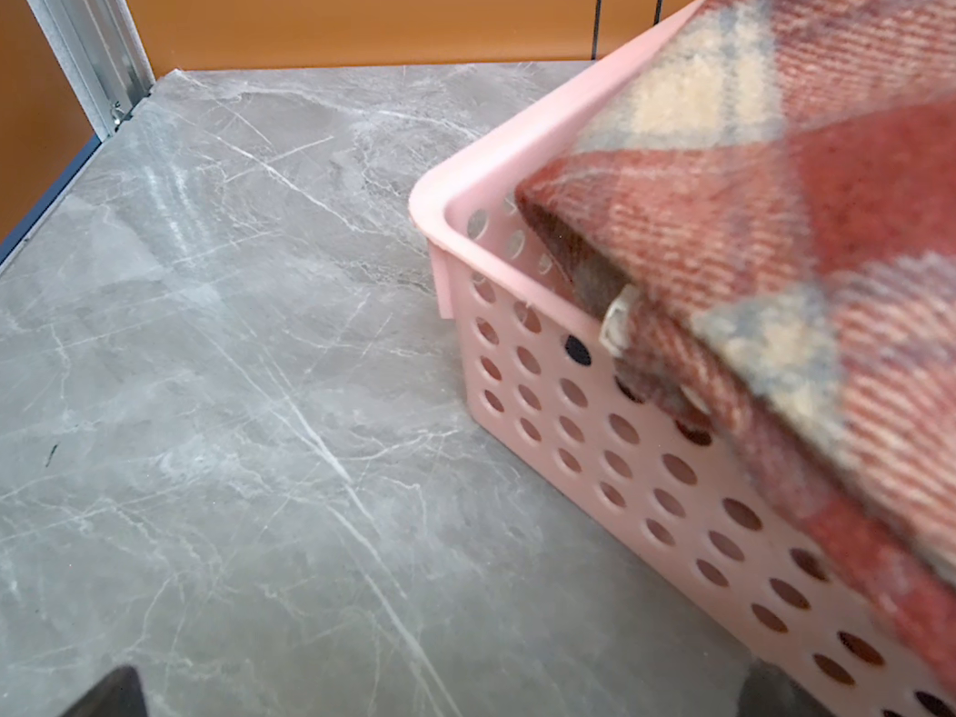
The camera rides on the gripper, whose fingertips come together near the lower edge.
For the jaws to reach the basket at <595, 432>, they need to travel 2 inches to the right, 0 inches up and 3 inches forward.
